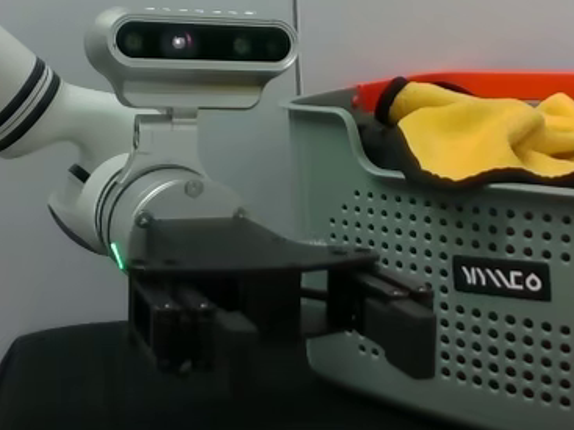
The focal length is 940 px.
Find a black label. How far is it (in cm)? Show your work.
Location: (510, 279)
Opposite edges: (454, 273), (549, 282)
Span in the image = √((549 - 454)² + (282 - 273)²) = 95 px
Real span ≈ 5.4 cm
Depth = focal length · real span / span in the image = 940 · 5.4 / 95 = 53.4 cm
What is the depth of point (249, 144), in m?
0.772
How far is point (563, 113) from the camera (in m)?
0.695
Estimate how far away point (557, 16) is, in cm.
78.8
